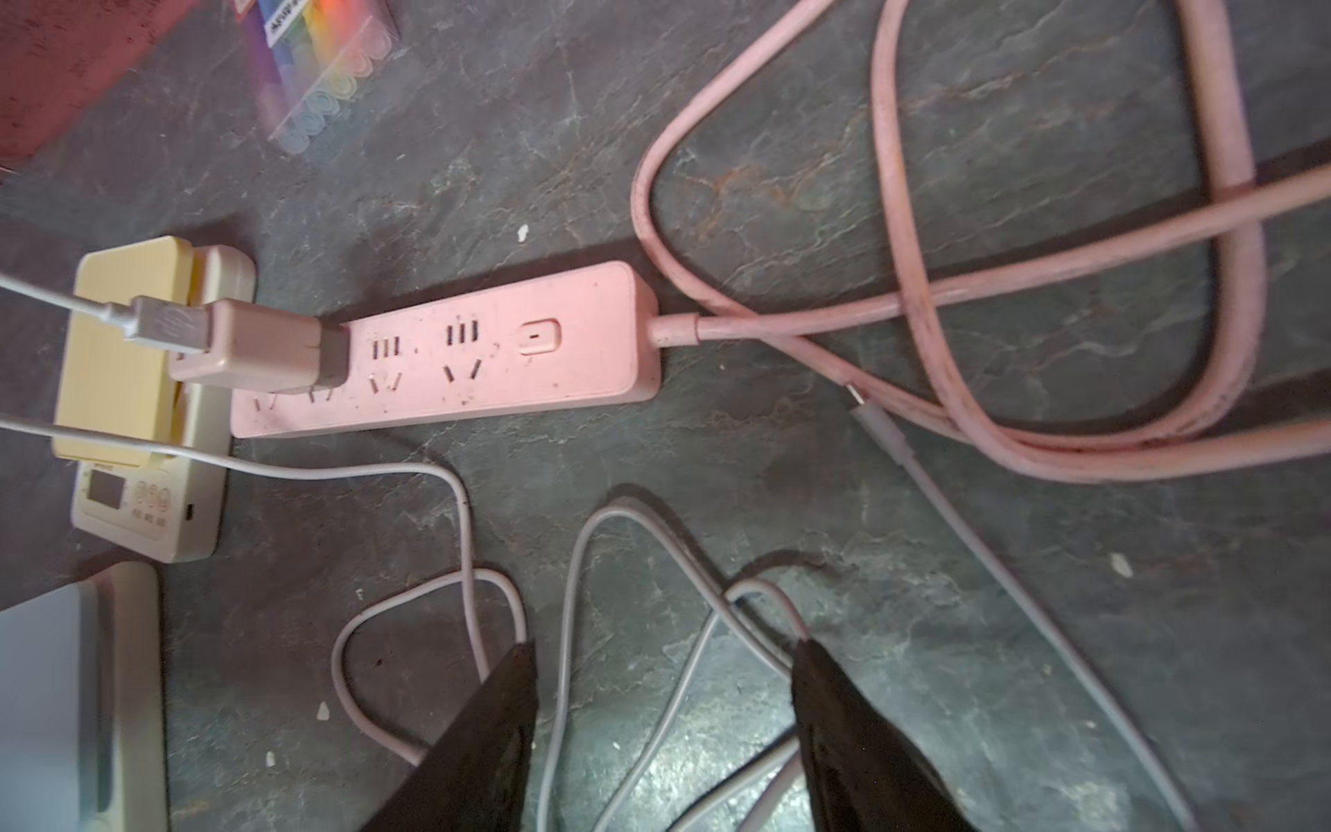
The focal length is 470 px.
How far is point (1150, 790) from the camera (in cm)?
11.8
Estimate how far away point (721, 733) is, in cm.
15.9
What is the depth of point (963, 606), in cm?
13.6
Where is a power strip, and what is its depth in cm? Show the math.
Pixel: (534, 344)
Edges: (437, 301), (449, 419)
Size in pixels = √((449 − 437)² + (419 − 301)²) = 119 px
Physical size ≈ 4.6 cm
Distance = focal length × physical size ÷ size in pixels = 470 × 4.6 ÷ 119 = 18.2 cm
